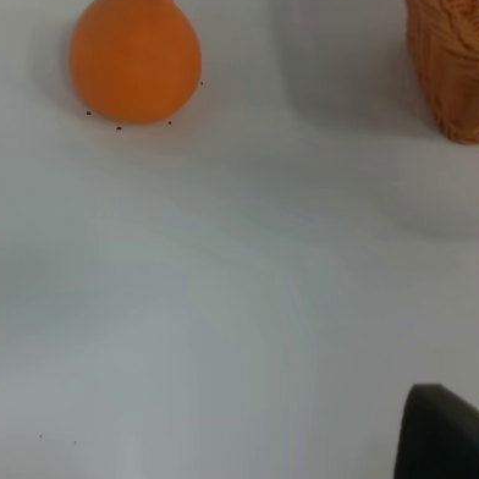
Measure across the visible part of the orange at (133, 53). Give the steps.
Actual span: about 8.4 cm
Endpoints: (74, 90), (188, 20)
Span in pixels = sqrt((188 - 74)^2 + (90 - 20)^2) = 134 px
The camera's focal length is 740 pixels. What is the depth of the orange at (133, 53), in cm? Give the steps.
Distance = focal length * actual span / span in pixels = 740 * 8.4 / 134 = 46.4 cm
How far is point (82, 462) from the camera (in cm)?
36.5
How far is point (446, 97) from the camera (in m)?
0.460
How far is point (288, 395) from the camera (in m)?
0.389
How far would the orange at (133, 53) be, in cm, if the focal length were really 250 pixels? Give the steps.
Distance = focal length * actual span / span in pixels = 250 * 8.4 / 134 = 15.7 cm
